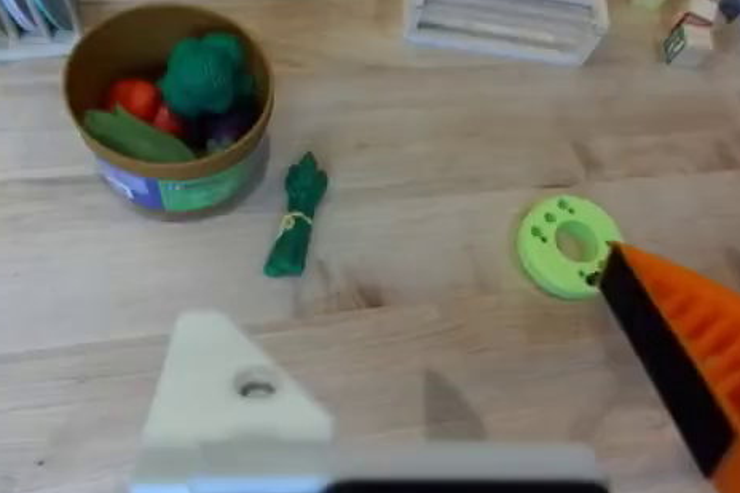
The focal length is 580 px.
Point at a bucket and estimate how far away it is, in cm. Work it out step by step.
Position in the image: (188, 189)
Opposite edges: (130, 9), (227, 205)
Span in pixels = √((227 − 130)² + (205 − 9)²) = 219 px
Physical span ≈ 15.5 cm
Distance = focal length × physical span ÷ span in pixels = 580 × 15.5 ÷ 219 = 41.1 cm
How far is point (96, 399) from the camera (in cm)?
39.8
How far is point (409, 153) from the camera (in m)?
0.514
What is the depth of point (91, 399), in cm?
39.7
